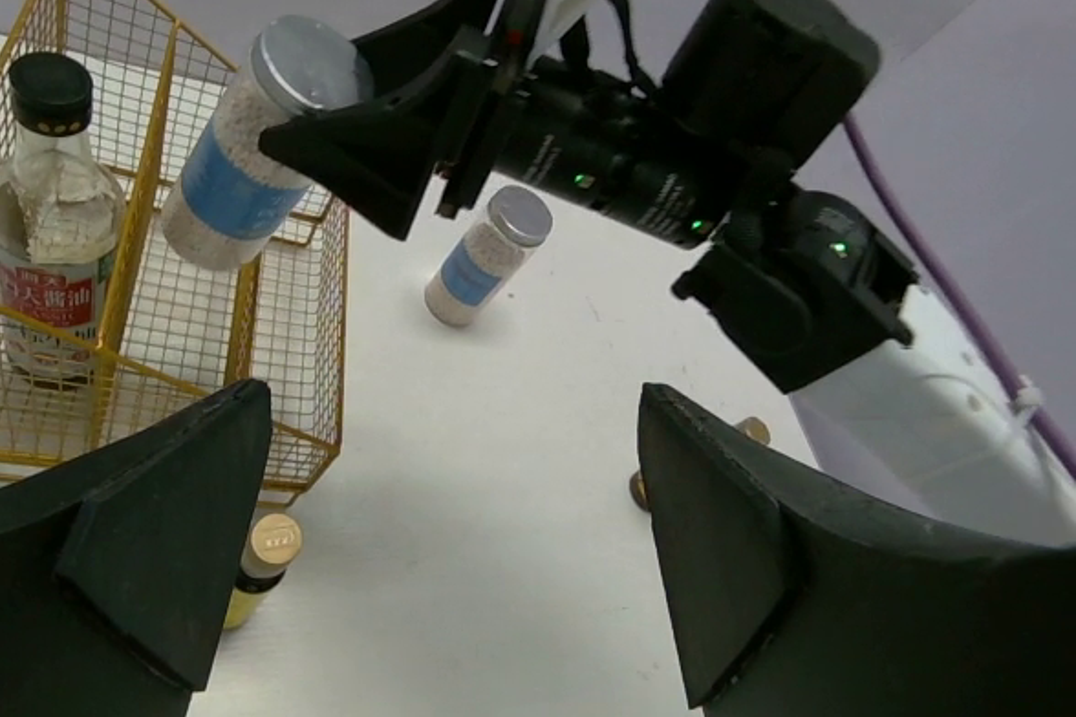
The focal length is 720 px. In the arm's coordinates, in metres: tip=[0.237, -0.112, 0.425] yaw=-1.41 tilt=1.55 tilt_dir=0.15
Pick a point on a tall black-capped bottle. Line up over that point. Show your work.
Tall black-capped bottle: at (57, 233)
Where the gripper would land: (146, 702)
Gap right in the image ~ -0.118 m
Gap up in the image ~ 0.165 m
Image right, in the arm's axes = (cos(yaw), sin(yaw)) = (cos(-1.41), sin(-1.41)) = (0.160, -0.987)
Image up, in the arm's axes = (-sin(yaw), cos(yaw)) = (0.987, 0.160)
Move = gap right * image right + gap up * image up = -0.118 * (0.160, -0.987) + 0.165 * (0.987, 0.160) = (0.144, 0.143) m
New position = tip + move = (0.237, -0.112) + (0.144, 0.143) = (0.381, 0.031) m
Distance to move = sqrt(0.144**2 + 0.143**2) = 0.203 m
Lined up before the move (within 0.02 m)? 0.203 >= 0.02, so no
